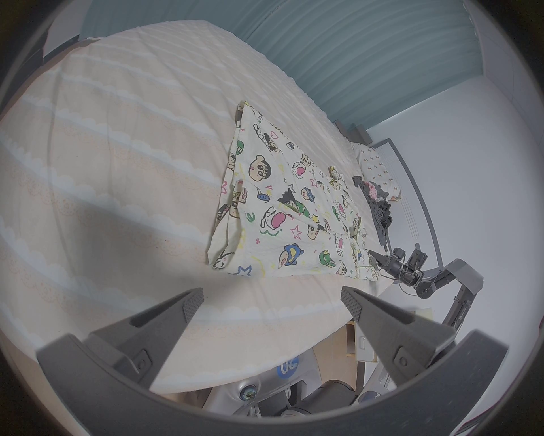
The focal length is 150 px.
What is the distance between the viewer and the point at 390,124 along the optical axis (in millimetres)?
1303

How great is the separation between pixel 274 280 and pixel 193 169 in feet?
0.584

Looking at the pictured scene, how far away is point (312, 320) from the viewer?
21.7 centimetres

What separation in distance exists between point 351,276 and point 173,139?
462 mm

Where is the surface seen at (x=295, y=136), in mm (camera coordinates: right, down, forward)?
(76, -252, 414)

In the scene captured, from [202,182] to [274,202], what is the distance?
0.099 m

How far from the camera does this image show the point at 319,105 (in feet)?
4.278

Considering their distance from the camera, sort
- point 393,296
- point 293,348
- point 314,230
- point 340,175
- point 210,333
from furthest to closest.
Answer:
point 393,296
point 340,175
point 314,230
point 293,348
point 210,333

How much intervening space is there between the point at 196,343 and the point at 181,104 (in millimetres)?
314

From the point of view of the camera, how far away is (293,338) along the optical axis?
7.10 inches

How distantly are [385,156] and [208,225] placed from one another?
1899mm

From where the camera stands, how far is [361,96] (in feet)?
3.729

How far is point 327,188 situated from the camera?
428 mm

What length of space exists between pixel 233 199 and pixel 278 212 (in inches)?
2.80

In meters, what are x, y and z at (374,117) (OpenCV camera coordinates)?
(1.293, -1.264, 1.371)

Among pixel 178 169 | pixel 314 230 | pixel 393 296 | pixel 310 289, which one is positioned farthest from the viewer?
pixel 393 296

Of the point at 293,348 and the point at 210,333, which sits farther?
the point at 293,348

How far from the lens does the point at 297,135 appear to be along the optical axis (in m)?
0.420

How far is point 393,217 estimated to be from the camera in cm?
113.3

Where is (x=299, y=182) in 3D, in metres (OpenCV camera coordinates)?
(0.064, -0.082, 0.325)

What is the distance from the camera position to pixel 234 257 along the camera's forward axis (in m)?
0.131

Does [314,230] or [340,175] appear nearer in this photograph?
[314,230]

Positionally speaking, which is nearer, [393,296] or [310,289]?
[310,289]
